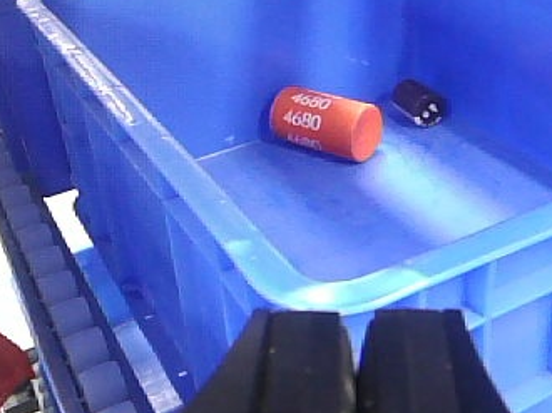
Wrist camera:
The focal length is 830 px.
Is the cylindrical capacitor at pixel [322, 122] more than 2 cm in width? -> yes
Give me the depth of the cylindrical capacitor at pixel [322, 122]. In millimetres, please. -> 631
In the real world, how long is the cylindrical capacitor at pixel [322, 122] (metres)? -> 0.092
